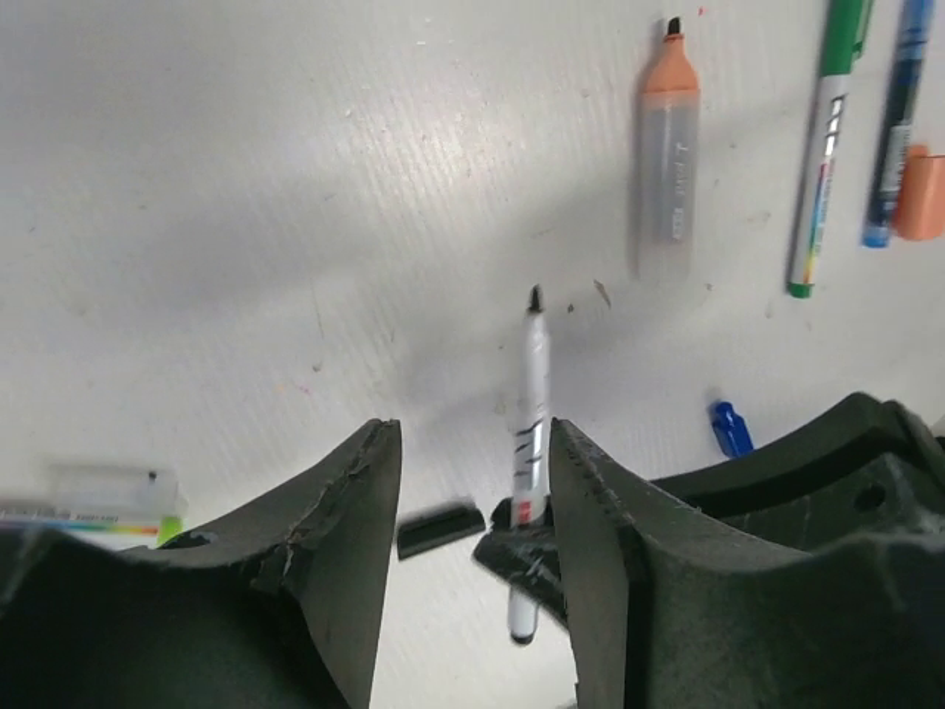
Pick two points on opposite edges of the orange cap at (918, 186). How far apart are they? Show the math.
Real size ~ 4.7 cm
Edges: (918, 144), (918, 240)
Size in pixels = 240 - 144 = 96 px
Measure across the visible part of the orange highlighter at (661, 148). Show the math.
Real size ~ 2.2 cm
Edges: (640, 148), (695, 150)
Size in pixels = sqrt((695 - 640)**2 + (150 - 148)**2) = 55 px
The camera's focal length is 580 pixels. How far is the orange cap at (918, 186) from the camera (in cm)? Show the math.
Depth = focal length * real size / size in pixels = 580 * 4.7 / 96 = 28.4 cm
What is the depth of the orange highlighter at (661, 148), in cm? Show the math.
Depth = focal length * real size / size in pixels = 580 * 2.2 / 55 = 23.2 cm
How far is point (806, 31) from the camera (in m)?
0.245
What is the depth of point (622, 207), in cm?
24.5
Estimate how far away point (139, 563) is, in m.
0.042
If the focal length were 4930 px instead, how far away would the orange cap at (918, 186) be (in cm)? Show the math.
Depth = focal length * real size / size in pixels = 4930 * 4.7 / 96 = 241.4 cm
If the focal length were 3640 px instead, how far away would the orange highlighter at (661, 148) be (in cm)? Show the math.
Depth = focal length * real size / size in pixels = 3640 * 2.2 / 55 = 145.6 cm
